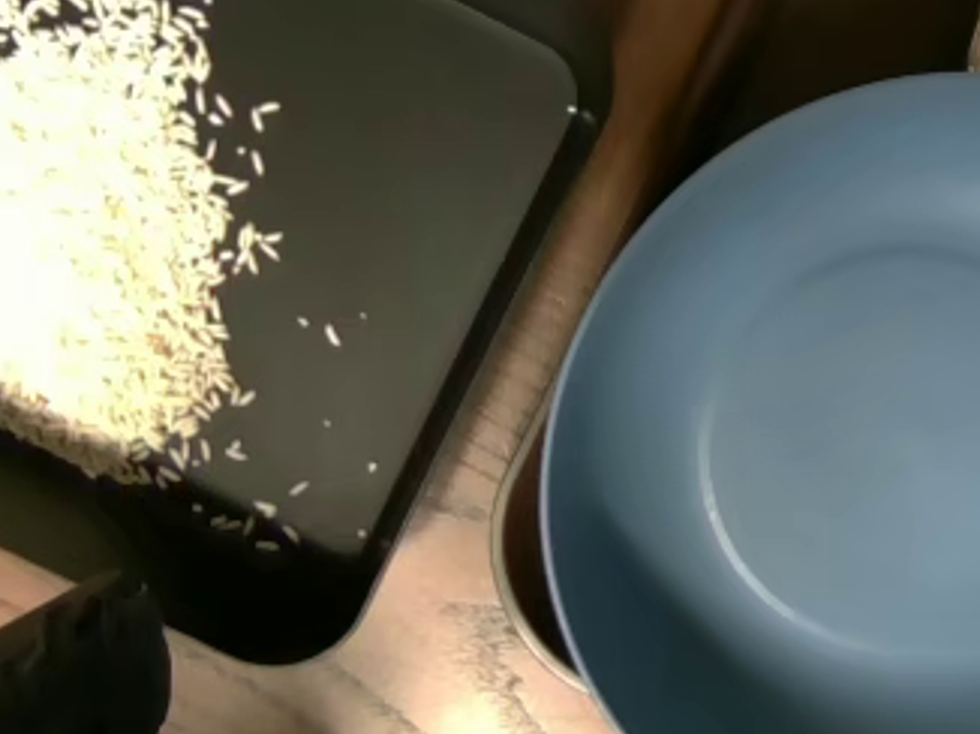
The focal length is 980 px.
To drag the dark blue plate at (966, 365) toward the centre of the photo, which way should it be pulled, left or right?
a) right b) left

b

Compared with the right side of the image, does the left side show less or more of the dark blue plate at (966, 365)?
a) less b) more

a

